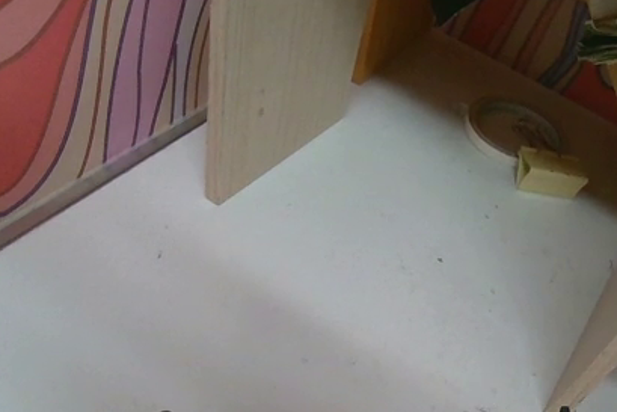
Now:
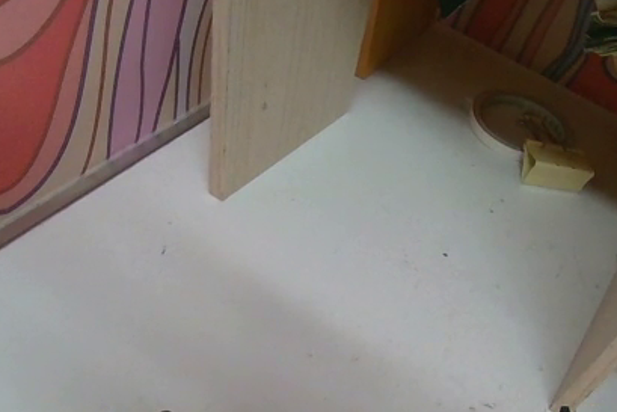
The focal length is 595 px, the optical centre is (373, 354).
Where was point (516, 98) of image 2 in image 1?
[511, 105]
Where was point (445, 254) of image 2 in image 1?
[440, 259]
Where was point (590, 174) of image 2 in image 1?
[584, 180]
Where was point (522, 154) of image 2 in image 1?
[517, 160]
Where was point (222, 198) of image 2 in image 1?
[218, 203]
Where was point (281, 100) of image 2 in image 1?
[277, 105]
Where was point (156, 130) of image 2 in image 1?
[152, 134]
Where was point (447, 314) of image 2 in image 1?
[442, 319]
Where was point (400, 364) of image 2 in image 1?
[395, 369]
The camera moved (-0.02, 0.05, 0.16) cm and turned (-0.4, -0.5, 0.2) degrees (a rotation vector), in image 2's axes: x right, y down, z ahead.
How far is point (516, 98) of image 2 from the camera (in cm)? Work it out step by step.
Same point in image 1: (511, 105)
Lens distortion: small
Corrected for the turn = (511, 105) rotated by (0.4, 0.5, -0.2) degrees = (516, 99)
Shift in y = 99 - 98 = 1 px, too small to triangulate
Depth by eye ≈ 52.7 cm
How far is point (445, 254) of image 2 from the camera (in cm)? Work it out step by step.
Same point in image 1: (440, 259)
Lens distortion: small
Corrected for the turn = (440, 259) rotated by (0.4, 0.5, -0.2) degrees = (445, 254)
Shift in x = 445 - 445 = 0 px, too small to triangulate
Depth by eye ≈ 40.0 cm
